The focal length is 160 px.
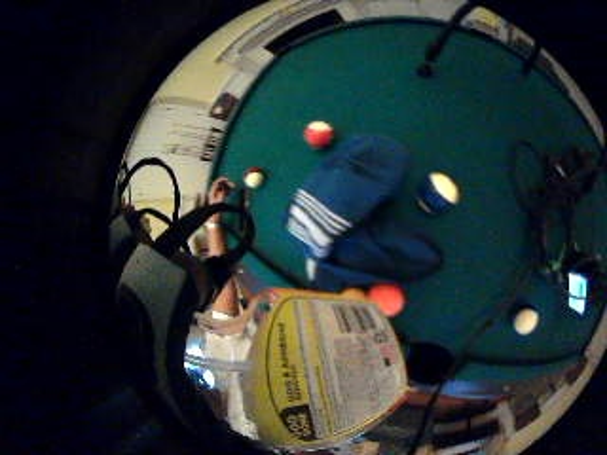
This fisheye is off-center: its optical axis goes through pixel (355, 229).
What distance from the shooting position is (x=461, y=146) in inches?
8.16

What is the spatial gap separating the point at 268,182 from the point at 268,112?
1.107 feet

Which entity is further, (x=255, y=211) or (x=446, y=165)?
(x=255, y=211)

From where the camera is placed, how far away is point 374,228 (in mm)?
213

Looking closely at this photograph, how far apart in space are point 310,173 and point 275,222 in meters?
0.15

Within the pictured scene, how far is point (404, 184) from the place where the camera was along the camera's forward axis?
0.24m

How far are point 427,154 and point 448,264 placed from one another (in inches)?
7.41

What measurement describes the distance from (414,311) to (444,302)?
0.06 meters

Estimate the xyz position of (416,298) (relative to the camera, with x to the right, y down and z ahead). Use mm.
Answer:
(101, 116, 231)

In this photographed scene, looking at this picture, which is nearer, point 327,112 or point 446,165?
point 446,165

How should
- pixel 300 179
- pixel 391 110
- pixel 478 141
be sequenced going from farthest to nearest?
1. pixel 300 179
2. pixel 391 110
3. pixel 478 141

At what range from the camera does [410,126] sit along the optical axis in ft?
0.79

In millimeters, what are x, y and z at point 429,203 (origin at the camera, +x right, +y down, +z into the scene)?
(103, -36, 201)

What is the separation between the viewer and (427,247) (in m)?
0.20

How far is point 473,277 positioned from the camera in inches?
7.83

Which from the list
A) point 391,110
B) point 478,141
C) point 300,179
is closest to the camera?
point 478,141

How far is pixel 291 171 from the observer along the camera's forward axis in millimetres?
336

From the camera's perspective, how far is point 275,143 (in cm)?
37.2

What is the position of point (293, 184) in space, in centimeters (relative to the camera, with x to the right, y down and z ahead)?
(-14.5, -10.3, 33.1)

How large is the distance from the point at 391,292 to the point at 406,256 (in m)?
0.06

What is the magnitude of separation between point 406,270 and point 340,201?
0.420 ft

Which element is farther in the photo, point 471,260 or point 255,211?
point 255,211

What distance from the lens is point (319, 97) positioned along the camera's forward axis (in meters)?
0.32
